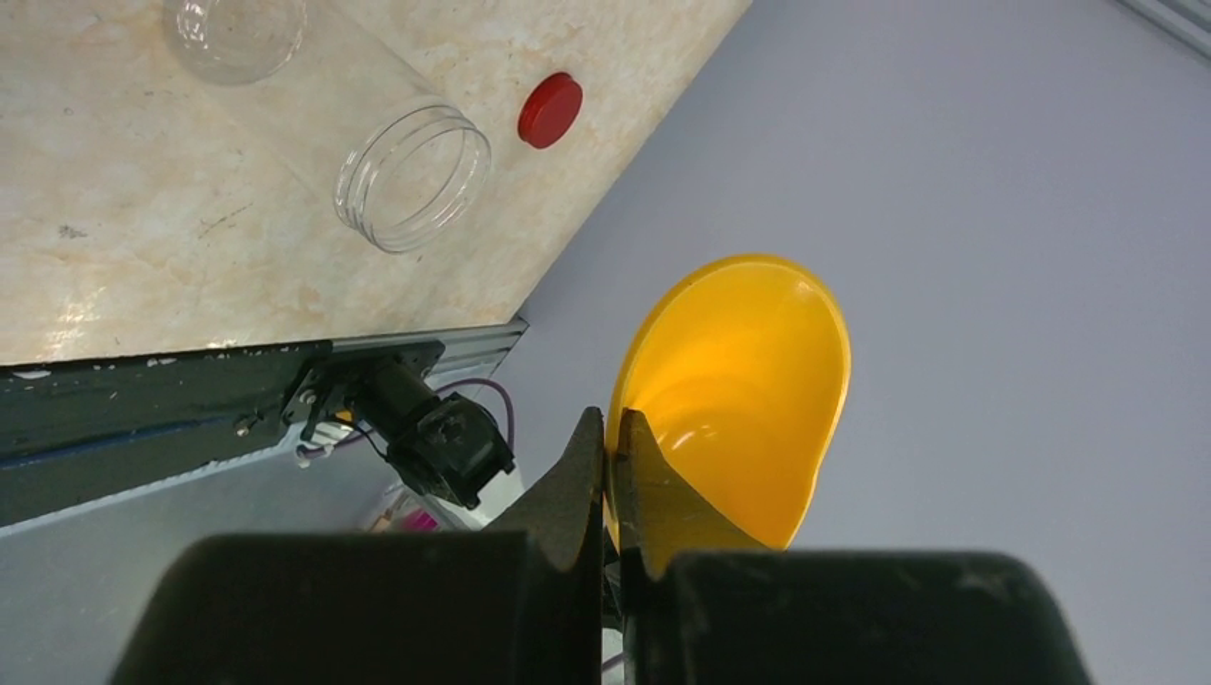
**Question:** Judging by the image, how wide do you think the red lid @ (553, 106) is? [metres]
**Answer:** 0.062

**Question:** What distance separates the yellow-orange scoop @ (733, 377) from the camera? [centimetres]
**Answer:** 15.8

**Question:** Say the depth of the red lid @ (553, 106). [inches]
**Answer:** 19.3

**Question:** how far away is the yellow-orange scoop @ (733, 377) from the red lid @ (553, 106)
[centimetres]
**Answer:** 39.5

